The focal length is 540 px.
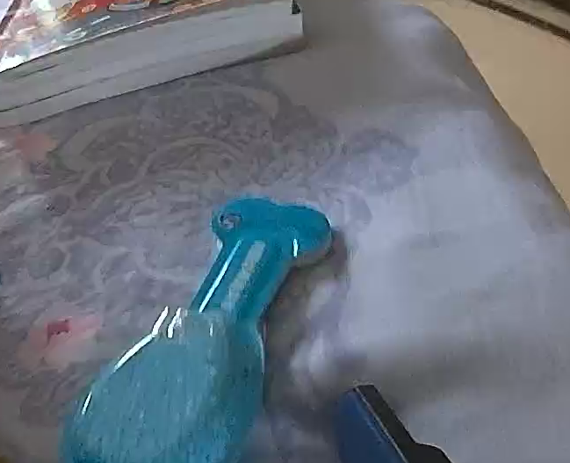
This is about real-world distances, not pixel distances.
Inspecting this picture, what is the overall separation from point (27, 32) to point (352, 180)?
0.184 m

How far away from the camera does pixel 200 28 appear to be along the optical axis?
8.54 inches

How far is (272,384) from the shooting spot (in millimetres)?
127

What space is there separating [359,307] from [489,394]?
0.041 metres

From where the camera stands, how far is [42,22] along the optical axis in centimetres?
24.3

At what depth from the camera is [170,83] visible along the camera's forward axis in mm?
227

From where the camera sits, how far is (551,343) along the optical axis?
11.8cm

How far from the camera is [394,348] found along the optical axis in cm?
12.7

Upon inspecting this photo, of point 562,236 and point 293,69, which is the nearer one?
point 562,236

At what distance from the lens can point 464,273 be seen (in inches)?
5.39

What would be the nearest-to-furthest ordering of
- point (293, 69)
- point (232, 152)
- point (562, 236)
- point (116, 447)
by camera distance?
point (116, 447), point (562, 236), point (232, 152), point (293, 69)

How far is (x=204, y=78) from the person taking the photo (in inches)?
8.86

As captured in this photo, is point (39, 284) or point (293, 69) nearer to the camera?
point (39, 284)

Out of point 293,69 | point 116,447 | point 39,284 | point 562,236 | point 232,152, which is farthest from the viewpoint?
point 293,69

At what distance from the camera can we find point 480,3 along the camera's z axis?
3.860ft

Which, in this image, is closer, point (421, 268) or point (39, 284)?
point (421, 268)

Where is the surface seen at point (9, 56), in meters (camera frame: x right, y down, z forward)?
(-0.126, -0.085, 0.223)

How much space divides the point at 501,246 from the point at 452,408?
4.8cm

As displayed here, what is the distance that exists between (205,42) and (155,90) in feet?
0.099

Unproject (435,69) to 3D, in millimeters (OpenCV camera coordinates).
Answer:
(60, -61, 199)

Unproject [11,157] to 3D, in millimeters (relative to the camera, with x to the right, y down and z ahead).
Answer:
(-118, -34, 215)

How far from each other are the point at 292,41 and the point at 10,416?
7.17 inches

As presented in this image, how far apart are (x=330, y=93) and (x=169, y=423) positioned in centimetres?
13.7
